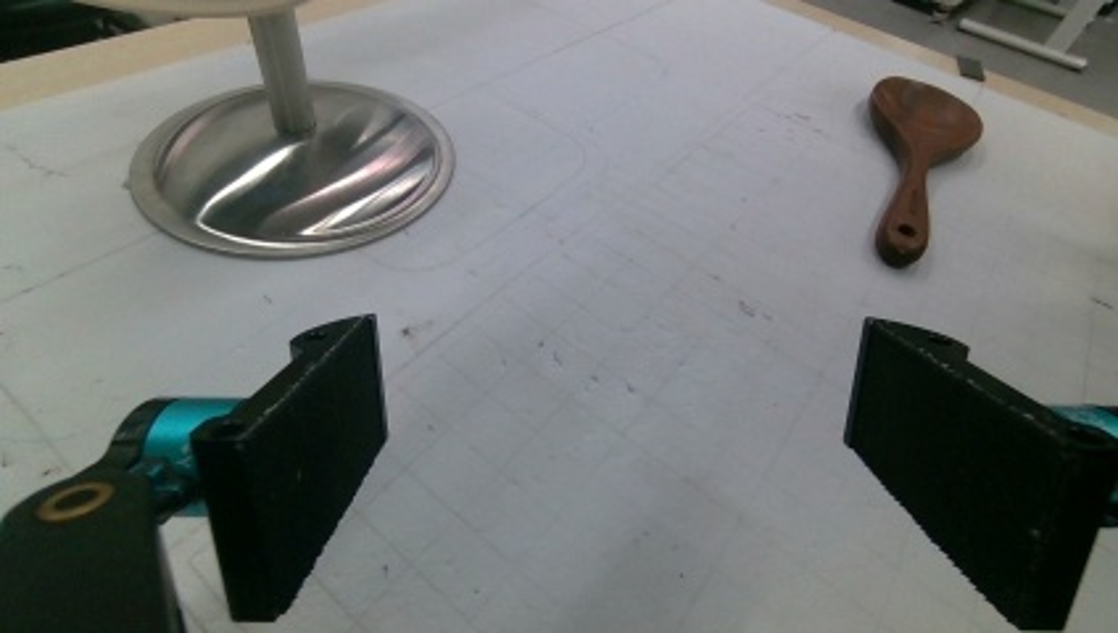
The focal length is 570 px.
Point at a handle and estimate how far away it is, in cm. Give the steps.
Position in the image: (905, 225)
Edge pixels: (882, 216), (929, 216)
Apparent size = 929 − 882 = 47 px
Real size ≈ 2.5 cm
Depth = focal length × real size / apparent size = 570 × 2.5 / 47 = 30.3 cm
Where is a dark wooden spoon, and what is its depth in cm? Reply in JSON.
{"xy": [929, 125], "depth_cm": 36.8}
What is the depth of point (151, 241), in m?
0.24
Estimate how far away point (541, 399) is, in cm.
20.9
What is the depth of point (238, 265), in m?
0.23
